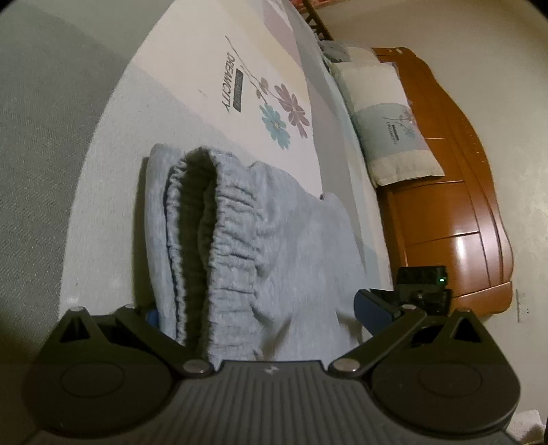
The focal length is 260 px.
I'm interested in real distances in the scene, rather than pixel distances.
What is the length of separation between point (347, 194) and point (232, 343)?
0.502 meters

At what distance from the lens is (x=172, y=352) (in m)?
0.063

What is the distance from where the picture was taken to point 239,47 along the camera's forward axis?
268 millimetres

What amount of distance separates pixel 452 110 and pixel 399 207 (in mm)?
755

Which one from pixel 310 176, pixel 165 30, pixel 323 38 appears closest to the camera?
pixel 165 30

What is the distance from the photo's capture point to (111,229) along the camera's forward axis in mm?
106

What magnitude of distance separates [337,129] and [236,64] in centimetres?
46.1

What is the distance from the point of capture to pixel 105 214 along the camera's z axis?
10.4cm

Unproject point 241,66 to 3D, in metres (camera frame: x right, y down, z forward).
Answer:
(-0.038, -0.199, 0.262)

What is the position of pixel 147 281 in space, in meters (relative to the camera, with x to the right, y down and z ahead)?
(-0.064, 0.026, 0.118)

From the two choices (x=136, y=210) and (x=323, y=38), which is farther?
(x=323, y=38)

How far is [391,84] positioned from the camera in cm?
96.1

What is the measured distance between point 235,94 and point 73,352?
0.845 feet

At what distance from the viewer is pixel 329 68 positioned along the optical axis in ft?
3.310

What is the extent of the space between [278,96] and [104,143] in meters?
0.296

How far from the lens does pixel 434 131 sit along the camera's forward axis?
3.486ft

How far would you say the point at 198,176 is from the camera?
0.127 m

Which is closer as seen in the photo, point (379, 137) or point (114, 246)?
point (114, 246)

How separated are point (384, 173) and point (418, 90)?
29.20 inches

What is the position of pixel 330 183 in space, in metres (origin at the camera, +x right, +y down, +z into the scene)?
(0.105, -0.085, 0.454)

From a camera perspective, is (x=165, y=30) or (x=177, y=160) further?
(x=165, y=30)

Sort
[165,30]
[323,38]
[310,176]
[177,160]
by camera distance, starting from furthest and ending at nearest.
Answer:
[323,38]
[310,176]
[165,30]
[177,160]

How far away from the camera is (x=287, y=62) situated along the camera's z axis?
1.411 feet
